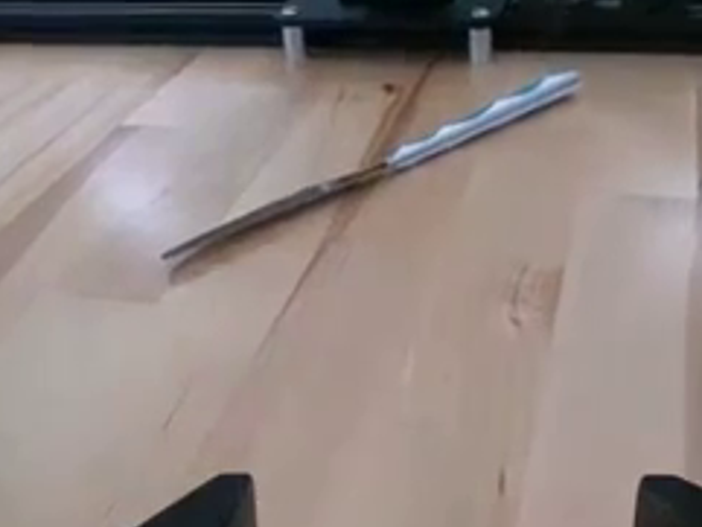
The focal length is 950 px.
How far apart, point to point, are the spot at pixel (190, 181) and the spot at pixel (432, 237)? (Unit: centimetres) 12.1
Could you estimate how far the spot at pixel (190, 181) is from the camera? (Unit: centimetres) 42.2
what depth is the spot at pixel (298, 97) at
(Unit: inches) 19.6
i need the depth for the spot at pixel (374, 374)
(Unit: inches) 11.5
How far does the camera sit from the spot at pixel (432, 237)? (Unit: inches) 14.2
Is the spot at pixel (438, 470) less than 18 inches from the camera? Yes
